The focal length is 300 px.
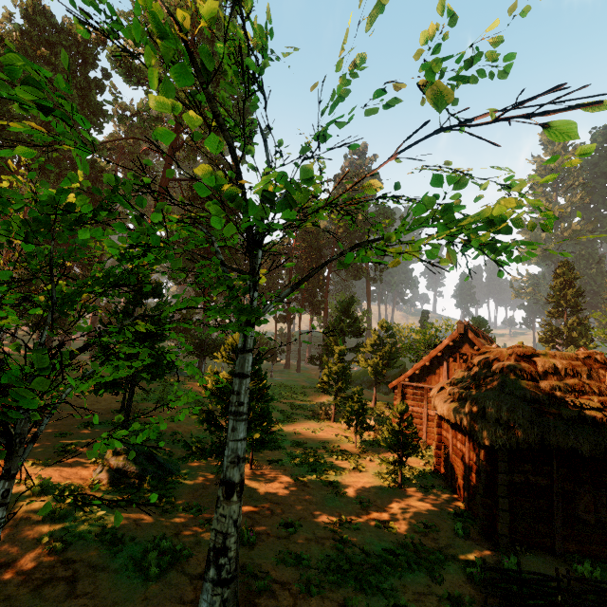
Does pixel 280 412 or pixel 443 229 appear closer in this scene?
pixel 443 229

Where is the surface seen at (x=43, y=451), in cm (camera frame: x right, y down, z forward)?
(-1126, 642, 1312)

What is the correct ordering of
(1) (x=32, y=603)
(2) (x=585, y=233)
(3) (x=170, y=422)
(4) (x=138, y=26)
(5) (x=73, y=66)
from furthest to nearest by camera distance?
(2) (x=585, y=233) > (5) (x=73, y=66) > (3) (x=170, y=422) > (1) (x=32, y=603) > (4) (x=138, y=26)

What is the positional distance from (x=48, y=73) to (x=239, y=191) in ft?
12.4

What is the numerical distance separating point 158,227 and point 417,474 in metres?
16.1

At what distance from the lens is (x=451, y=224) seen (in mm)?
6910

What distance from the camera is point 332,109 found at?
19.8 feet

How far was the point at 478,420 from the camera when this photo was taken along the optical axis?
418 inches

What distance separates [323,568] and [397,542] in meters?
3.13

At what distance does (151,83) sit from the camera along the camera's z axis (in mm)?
4609

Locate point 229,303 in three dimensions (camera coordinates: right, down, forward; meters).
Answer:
(-1.24, 0.01, 5.05)

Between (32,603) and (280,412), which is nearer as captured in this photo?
(32,603)

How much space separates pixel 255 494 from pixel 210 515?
2.21 m

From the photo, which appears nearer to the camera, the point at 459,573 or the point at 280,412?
the point at 459,573

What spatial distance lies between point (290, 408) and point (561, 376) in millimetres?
20491

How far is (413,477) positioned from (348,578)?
8.18 m

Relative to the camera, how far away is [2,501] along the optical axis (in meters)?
4.25

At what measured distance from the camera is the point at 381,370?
2900 cm

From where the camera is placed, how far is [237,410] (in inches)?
257

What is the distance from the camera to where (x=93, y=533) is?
7.78m

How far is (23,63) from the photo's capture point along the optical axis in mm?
4418

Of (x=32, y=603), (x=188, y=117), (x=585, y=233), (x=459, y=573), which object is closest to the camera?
(x=188, y=117)

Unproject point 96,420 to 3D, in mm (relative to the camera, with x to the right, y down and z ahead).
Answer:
(-2116, 1196, 3100)
